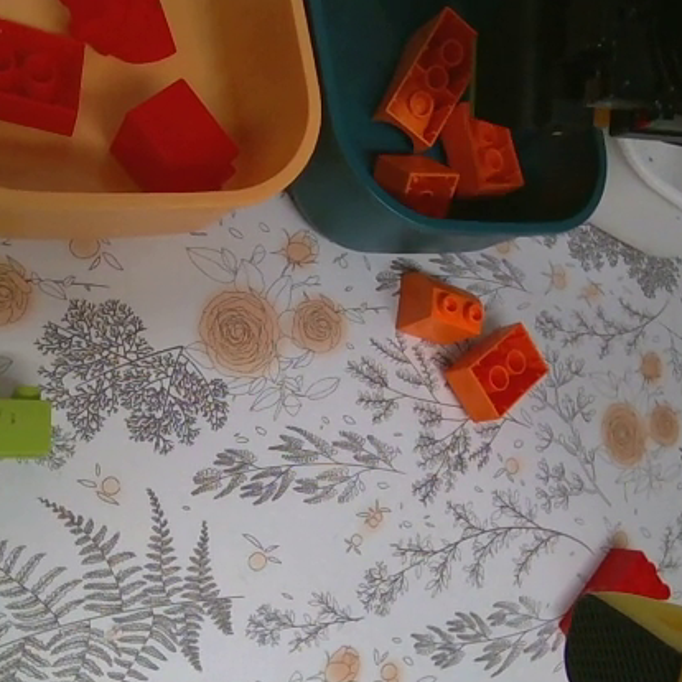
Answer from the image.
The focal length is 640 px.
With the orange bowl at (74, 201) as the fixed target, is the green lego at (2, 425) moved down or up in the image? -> up
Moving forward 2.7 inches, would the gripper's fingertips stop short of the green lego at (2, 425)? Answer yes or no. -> yes
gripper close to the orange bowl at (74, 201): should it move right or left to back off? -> right
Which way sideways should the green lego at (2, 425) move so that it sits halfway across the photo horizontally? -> right
